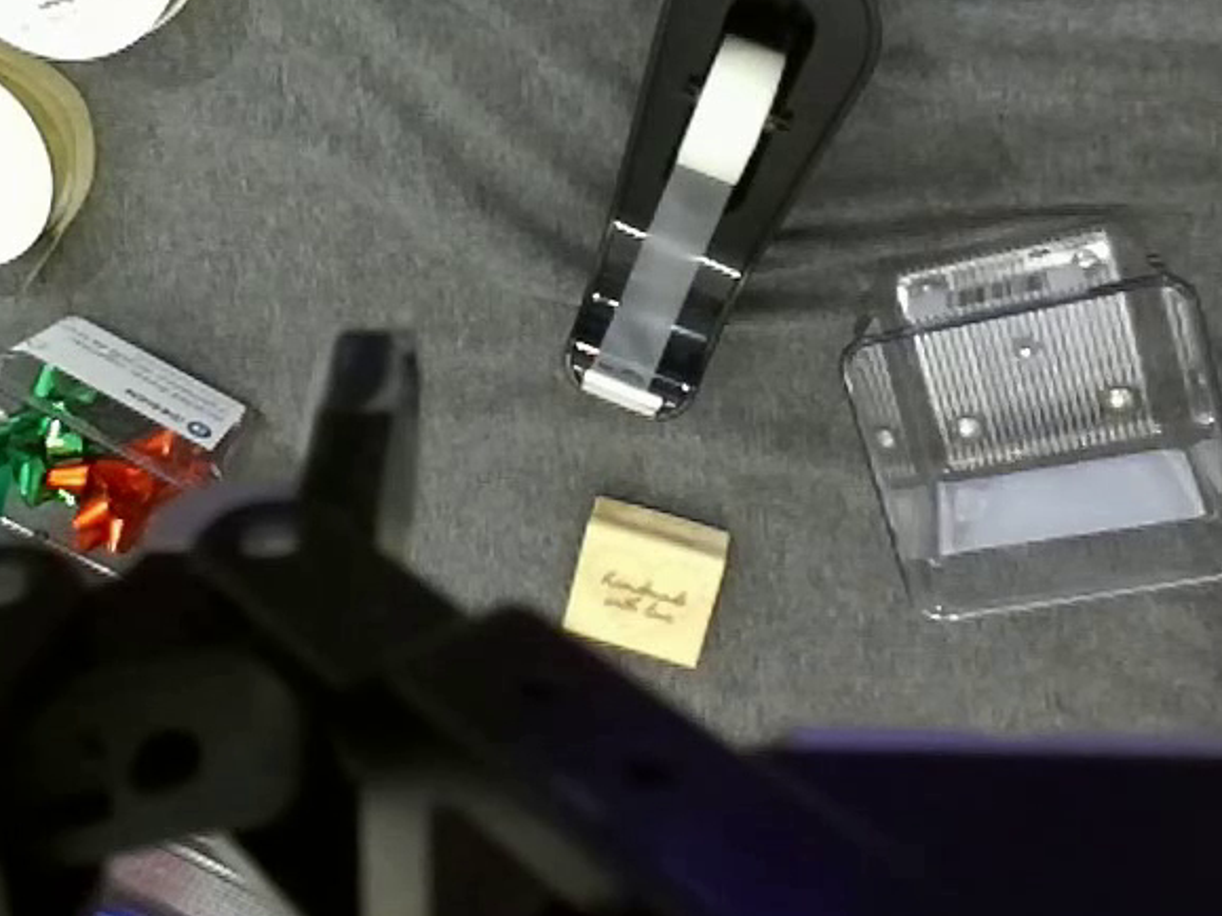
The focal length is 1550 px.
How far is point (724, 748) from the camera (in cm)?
8.7
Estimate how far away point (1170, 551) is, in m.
0.499
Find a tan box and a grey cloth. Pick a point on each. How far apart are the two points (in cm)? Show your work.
Tan box: at (646, 583), depth ≈ 57.3 cm
Grey cloth: at (385, 157), depth ≈ 55.8 cm
Gap across the image ≈ 18.4 cm
Depth gap = 57.3 - 55.8 = 1.5 cm
Straight-line distance = √(gap across the image² + depth gap²) = √(18.4² + 1.5²) = 18.5 cm
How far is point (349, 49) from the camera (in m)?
0.546
